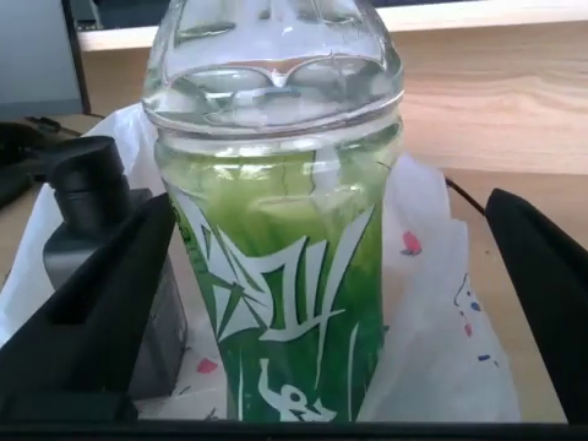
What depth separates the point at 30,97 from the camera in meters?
0.421

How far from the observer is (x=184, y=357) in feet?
0.744

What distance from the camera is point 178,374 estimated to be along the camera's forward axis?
8.48 inches

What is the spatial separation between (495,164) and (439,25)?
174 mm

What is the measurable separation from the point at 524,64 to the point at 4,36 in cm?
52.4

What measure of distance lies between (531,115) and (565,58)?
2.40 inches

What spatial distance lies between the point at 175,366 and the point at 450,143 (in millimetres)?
385

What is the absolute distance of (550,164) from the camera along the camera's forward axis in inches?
17.13

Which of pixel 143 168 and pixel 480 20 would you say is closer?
pixel 143 168

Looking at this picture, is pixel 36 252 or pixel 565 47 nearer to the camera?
pixel 36 252

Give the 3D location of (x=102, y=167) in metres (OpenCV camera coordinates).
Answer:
(-0.079, -0.022, 0.166)

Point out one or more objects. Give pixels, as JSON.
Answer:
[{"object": "bottle", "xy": [276, 245]}]

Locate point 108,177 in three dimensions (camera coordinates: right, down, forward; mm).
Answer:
(-78, -18, 169)

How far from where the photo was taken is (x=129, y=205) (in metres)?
0.183

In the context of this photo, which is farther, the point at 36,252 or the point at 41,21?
the point at 41,21

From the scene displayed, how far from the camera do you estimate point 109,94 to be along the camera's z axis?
0.566 meters

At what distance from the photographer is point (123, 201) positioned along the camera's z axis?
0.178 m

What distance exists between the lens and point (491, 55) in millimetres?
405
